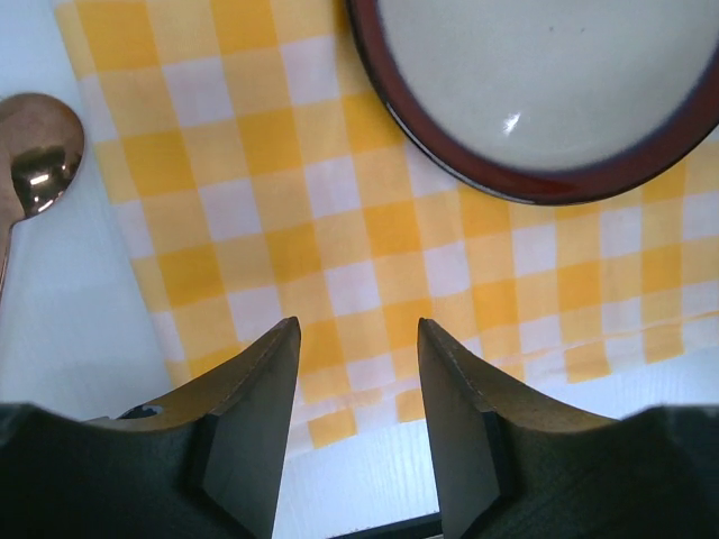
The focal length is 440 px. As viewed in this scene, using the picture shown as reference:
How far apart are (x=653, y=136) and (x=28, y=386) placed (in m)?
0.335

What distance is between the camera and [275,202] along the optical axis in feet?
0.667

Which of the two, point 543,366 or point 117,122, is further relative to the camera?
point 543,366

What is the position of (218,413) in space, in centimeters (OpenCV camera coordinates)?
(-2.1, 2.1, 7.0)

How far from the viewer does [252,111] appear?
190 millimetres

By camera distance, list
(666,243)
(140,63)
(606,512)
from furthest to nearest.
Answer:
(666,243) → (140,63) → (606,512)

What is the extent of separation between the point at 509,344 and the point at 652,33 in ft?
0.537

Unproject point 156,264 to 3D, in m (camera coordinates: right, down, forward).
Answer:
(-0.090, -0.010, 0.202)

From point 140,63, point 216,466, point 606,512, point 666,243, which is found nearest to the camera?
point 606,512

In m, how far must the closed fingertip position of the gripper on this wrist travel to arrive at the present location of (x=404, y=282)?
0.080

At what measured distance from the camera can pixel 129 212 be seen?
0.195 meters

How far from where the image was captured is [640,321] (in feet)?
0.801

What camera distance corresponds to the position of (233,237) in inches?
8.07

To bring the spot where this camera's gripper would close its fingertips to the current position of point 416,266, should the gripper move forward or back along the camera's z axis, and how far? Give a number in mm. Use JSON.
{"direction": "forward", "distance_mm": 70}

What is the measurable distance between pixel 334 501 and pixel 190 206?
18.6 cm

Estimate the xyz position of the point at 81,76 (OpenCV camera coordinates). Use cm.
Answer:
(-11.1, -8.8, 17.9)

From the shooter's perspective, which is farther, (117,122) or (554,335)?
(554,335)

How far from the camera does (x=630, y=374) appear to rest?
25.6cm

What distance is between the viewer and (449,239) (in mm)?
218

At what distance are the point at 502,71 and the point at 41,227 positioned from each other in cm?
22.3

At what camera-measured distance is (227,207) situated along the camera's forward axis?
0.658 feet

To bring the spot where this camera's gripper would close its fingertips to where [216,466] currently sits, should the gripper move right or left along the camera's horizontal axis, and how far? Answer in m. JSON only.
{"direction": "left", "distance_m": 0.019}

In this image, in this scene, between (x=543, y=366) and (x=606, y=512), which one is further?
(x=543, y=366)

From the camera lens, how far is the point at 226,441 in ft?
0.233

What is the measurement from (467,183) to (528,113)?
0.147 ft

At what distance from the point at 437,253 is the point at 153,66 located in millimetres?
153

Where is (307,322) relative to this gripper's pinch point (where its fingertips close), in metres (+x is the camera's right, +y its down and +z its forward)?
(-0.020, 0.002, 0.073)
